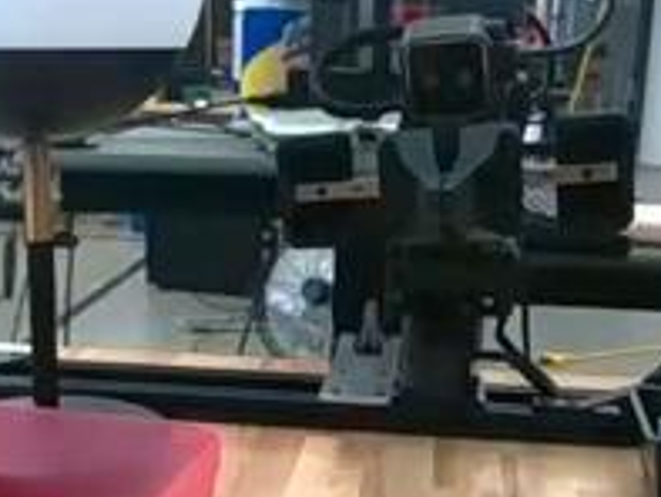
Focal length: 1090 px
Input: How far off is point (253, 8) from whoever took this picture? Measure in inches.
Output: 65.6 in
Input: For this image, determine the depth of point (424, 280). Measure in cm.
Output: 76.6 cm
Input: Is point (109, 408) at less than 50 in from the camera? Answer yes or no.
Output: Yes
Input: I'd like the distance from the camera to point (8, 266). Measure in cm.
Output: 489.3 cm
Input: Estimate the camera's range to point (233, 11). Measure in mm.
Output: 1669 mm
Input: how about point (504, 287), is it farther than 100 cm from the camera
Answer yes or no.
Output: No
